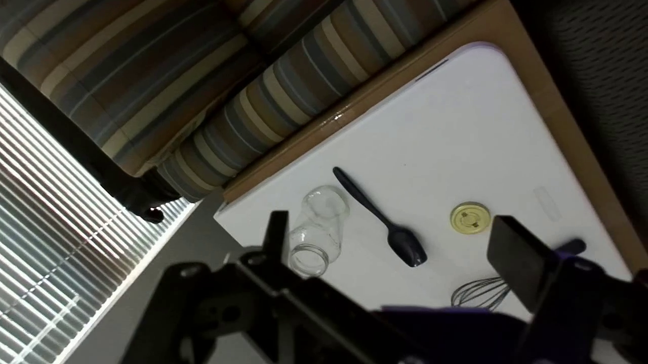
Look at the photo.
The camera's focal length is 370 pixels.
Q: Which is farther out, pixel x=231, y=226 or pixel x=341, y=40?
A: Pixel x=231, y=226.
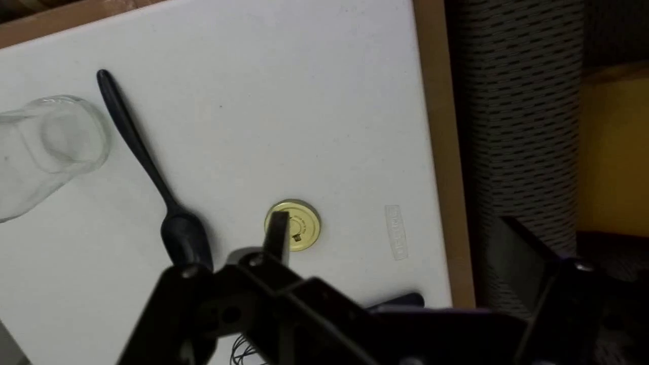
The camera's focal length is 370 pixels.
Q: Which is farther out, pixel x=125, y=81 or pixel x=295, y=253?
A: Pixel x=295, y=253.
